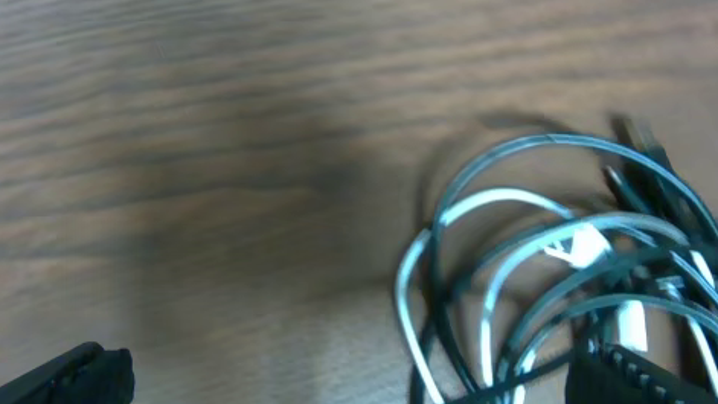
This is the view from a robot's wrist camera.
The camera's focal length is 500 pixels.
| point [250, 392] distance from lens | 186 mm |
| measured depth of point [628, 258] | 198 mm |
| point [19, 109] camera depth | 204 mm |
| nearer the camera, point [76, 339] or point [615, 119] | point [76, 339] |
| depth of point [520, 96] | 226 mm |
